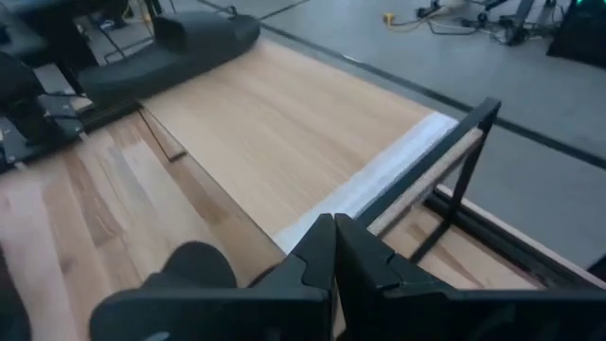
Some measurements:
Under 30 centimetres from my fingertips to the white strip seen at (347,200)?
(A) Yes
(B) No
A
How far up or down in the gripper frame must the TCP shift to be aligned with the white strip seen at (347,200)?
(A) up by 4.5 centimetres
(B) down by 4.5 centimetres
B
